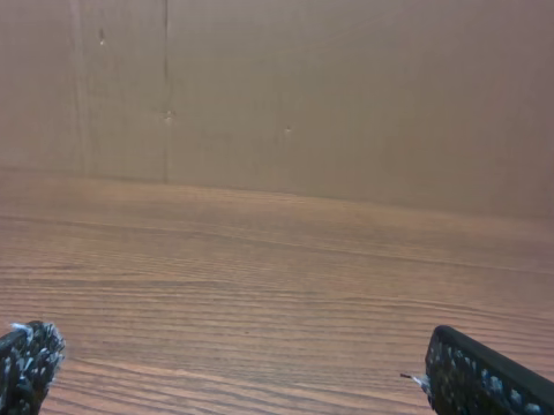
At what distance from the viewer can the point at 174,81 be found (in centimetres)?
56.2

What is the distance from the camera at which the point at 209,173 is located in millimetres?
626

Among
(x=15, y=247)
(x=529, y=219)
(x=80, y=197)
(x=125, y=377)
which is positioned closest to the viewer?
(x=125, y=377)

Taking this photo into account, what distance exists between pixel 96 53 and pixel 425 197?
22.46 inches

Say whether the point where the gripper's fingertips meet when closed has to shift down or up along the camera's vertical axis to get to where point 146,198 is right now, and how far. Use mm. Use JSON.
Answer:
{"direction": "up", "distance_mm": 48}

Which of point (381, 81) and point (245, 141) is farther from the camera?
point (245, 141)

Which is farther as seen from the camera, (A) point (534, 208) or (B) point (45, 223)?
(A) point (534, 208)

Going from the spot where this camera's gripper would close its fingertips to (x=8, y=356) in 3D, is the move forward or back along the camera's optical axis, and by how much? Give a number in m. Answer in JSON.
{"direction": "back", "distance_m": 0.025}

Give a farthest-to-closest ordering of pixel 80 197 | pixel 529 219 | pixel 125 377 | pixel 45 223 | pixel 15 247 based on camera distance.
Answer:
pixel 529 219
pixel 80 197
pixel 45 223
pixel 15 247
pixel 125 377

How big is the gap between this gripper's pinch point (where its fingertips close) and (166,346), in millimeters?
255

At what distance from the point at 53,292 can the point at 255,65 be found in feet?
1.324

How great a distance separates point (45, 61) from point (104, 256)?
1.139 ft

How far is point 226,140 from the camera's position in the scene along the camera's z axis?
0.601 meters

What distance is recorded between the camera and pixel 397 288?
432mm

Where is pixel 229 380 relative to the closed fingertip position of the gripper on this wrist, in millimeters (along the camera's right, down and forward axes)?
(-31, 104, 201)

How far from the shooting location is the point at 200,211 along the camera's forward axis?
55.1 centimetres

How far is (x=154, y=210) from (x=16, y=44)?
33.5cm

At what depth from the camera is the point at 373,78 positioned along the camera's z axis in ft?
1.839

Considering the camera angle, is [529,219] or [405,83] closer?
[405,83]

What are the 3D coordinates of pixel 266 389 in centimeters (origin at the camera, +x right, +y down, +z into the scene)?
(-0.9, 14.3, 29.4)

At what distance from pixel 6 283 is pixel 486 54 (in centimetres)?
66.8

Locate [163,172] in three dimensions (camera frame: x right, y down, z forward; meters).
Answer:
(-0.194, -0.060, 0.625)

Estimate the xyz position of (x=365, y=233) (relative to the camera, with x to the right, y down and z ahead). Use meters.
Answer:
(0.123, 0.037, 0.540)

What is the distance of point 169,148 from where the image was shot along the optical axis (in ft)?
1.992

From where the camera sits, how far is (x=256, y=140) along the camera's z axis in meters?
0.601

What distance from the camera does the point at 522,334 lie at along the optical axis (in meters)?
0.387

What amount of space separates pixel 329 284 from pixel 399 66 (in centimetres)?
33.8
